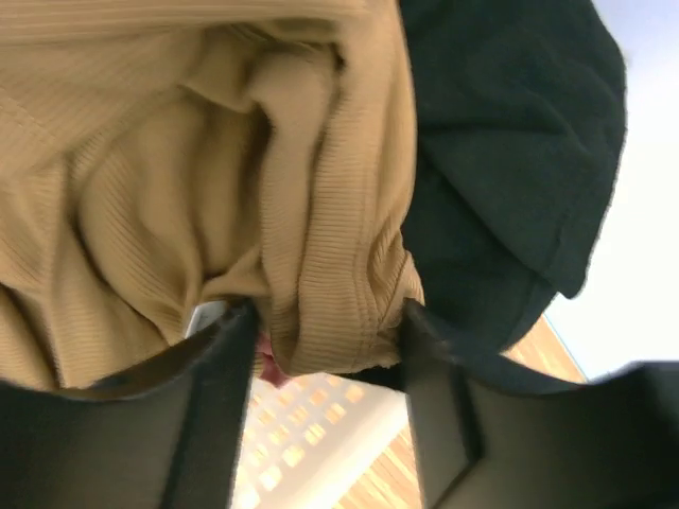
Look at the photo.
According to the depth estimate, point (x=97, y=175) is 10 centimetres from the camera.
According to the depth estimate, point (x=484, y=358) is 9 centimetres from the camera.
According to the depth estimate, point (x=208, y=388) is 8 centimetres from the camera.
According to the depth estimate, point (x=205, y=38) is 9 centimetres from the camera.
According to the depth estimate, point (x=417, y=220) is 15 centimetres from the camera.
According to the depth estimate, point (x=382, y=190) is 11 centimetres from the camera.
